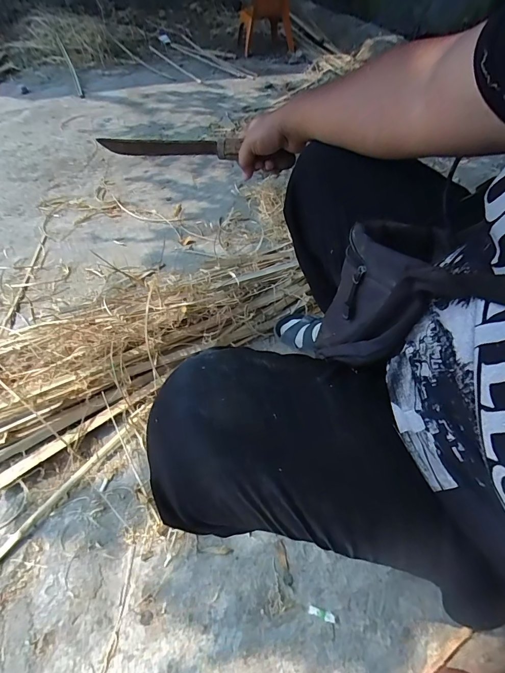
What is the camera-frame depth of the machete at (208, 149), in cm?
62.1
